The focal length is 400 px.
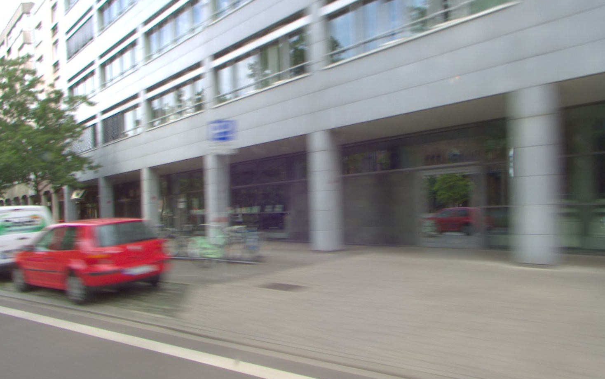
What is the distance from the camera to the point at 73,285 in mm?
7040

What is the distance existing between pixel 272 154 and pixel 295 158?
1964 millimetres

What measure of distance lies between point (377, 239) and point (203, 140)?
8.37 meters

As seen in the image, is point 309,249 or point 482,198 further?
point 309,249

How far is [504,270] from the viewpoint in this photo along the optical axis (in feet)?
28.0

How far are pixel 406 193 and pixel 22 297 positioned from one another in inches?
425

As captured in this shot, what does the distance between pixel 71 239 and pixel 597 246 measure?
12.0 m

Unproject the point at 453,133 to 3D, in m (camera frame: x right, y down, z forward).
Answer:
(5.10, -1.81, 13.89)

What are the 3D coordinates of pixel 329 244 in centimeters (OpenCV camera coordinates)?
(84, 164, 1247)

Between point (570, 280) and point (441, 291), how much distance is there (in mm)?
2496

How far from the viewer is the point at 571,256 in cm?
1002

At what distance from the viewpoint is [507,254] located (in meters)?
10.6

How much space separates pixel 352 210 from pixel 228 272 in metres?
6.74

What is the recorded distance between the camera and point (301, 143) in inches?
590

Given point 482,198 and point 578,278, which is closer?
point 578,278

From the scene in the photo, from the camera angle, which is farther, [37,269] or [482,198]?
[482,198]

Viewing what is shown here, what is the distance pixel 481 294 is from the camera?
659cm

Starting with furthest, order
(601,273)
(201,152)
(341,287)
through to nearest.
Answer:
(201,152) > (601,273) > (341,287)

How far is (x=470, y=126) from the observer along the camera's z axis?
12.1 meters

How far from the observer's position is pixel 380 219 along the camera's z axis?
1416 centimetres

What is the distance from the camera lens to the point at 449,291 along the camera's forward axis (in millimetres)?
6829

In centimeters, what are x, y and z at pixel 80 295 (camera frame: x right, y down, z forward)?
(-386, 177, 688)

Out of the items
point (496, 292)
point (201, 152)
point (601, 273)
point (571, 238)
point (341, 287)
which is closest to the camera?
point (496, 292)
